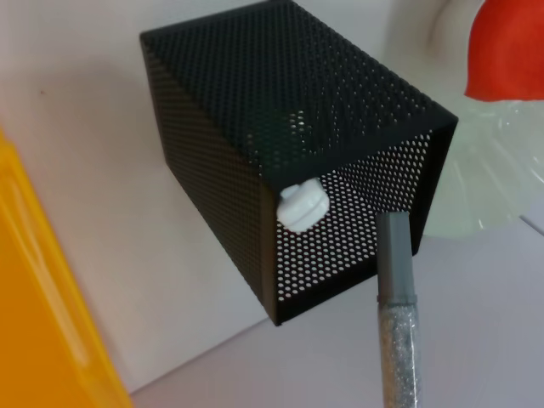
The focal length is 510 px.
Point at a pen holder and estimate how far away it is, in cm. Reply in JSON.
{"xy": [256, 128], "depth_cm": 16.4}
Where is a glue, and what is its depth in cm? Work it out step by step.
Location: (301, 207)
Edges: (277, 219), (326, 194)
Size in the image = √((326 − 277)² + (219 − 194)²) = 55 px
True size ≈ 1.6 cm
Distance from the camera = focal length × true size / size in the image = 510 × 1.6 / 55 = 14.8 cm
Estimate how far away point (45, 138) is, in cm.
21.5
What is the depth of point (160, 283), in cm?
31.0
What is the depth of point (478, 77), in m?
0.280
